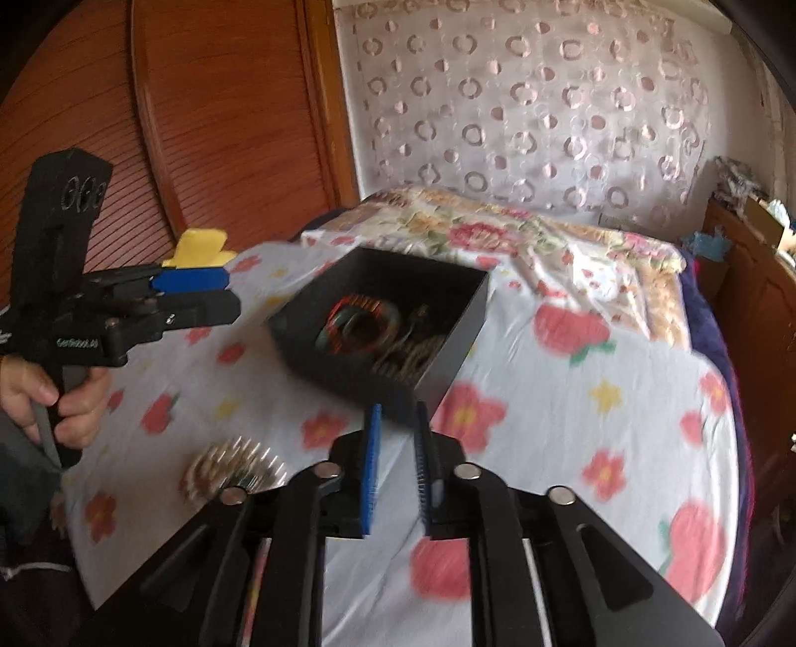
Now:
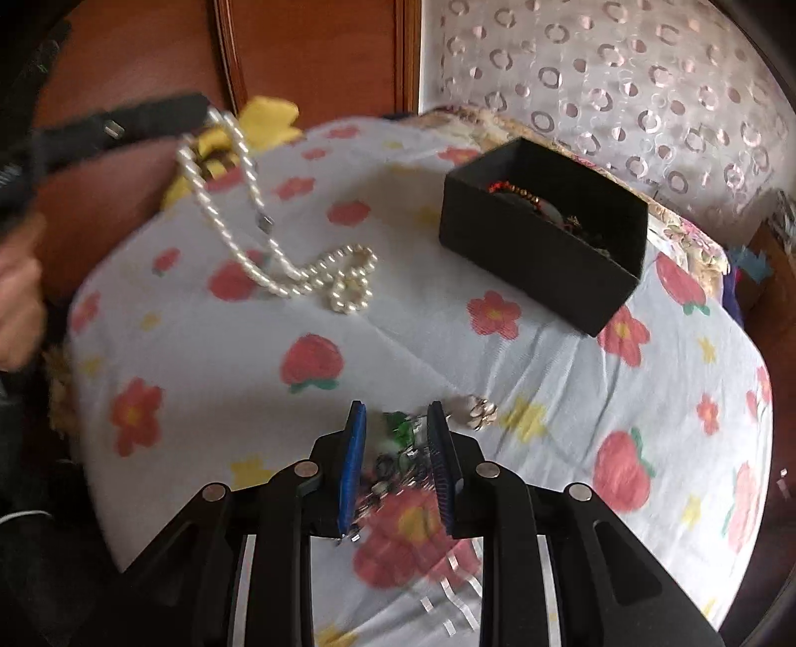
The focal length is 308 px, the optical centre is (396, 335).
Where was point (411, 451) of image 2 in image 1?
hidden
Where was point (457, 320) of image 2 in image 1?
[290, 440]
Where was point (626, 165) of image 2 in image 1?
[564, 200]
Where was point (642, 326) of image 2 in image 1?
[495, 405]
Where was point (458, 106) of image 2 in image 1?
[388, 191]
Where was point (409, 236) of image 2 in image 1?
[268, 370]
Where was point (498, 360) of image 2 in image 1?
hidden
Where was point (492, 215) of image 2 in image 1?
[297, 349]
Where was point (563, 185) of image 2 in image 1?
[405, 280]
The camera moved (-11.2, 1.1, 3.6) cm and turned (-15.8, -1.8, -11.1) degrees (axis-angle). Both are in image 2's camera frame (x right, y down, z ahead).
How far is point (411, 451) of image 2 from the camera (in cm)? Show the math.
In image 1: hidden, so can't triangulate
Depth: about 13.3 cm
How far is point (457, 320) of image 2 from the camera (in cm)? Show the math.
In image 1: (290, 440)
Lens distortion: too large to triangulate
Depth: about 17.6 cm
